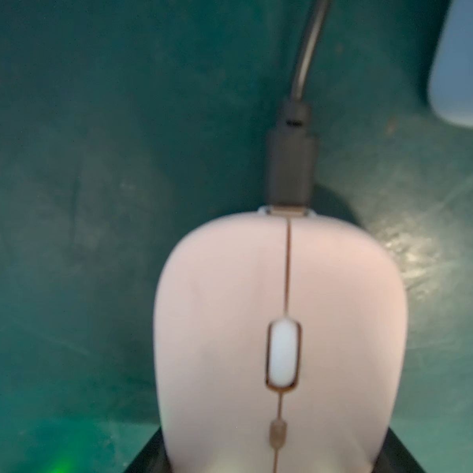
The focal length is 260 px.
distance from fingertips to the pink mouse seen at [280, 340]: 48 millimetres
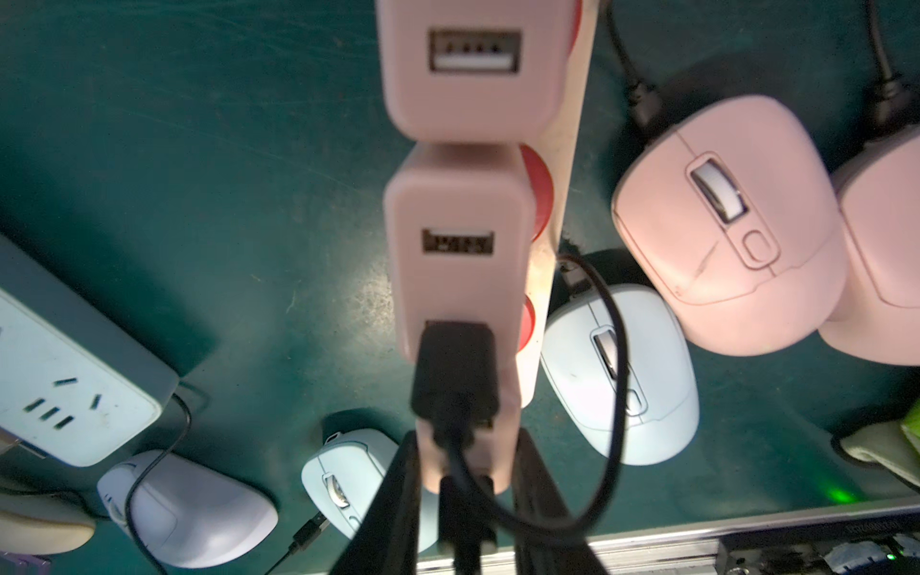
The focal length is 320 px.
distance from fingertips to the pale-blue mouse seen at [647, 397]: 85 millimetres
